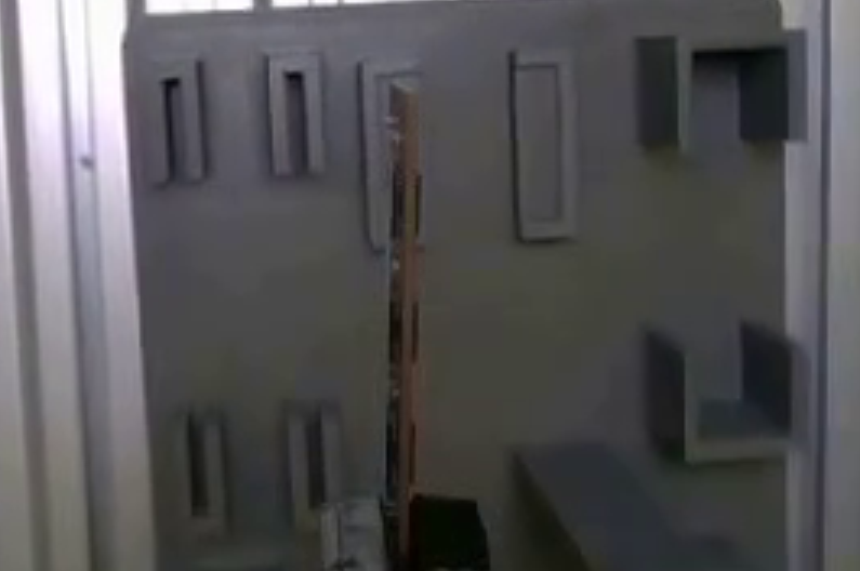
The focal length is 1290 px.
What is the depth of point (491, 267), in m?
0.406
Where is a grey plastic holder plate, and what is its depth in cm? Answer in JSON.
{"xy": [608, 128], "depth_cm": 40.3}
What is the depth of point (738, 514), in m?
0.420
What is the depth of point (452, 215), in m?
0.403
